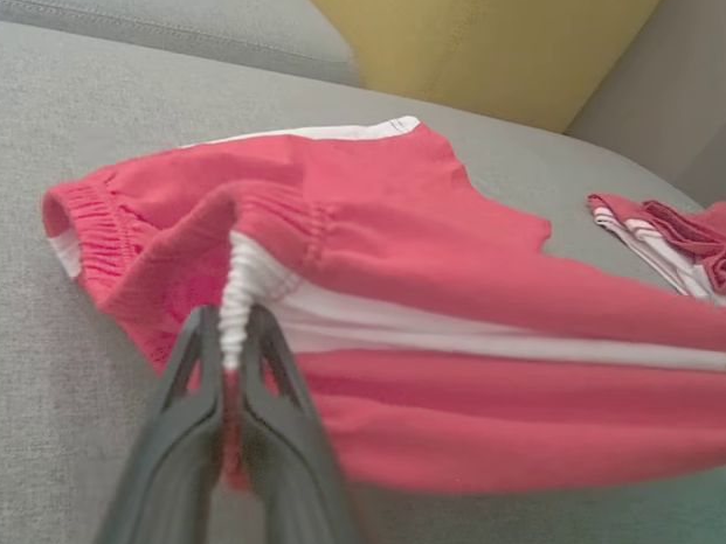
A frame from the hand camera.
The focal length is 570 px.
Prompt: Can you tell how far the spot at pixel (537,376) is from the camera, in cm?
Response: approximately 15.4 cm

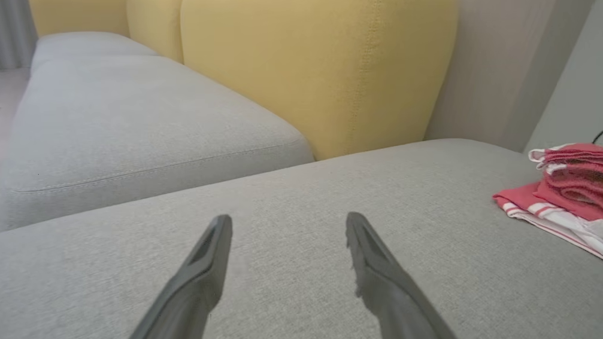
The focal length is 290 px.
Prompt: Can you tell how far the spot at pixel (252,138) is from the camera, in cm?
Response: approximately 57.8 cm

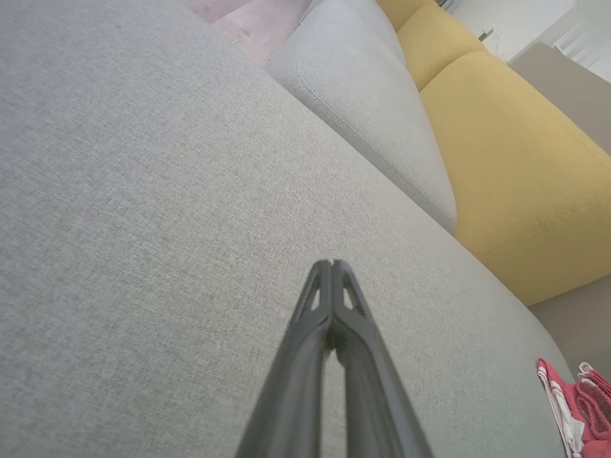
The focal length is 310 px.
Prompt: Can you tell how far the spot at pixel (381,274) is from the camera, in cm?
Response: approximately 30.1 cm

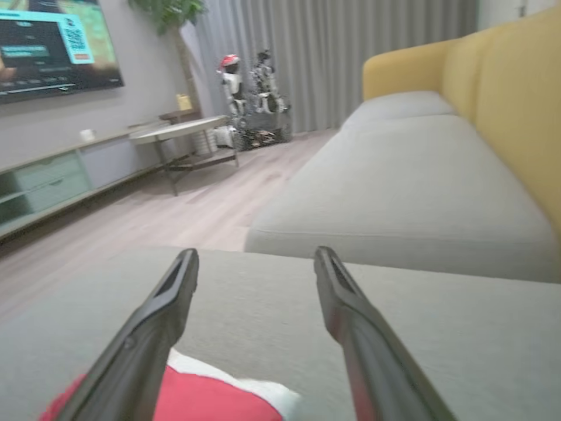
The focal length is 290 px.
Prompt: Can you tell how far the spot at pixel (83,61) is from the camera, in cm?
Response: approximately 226.5 cm

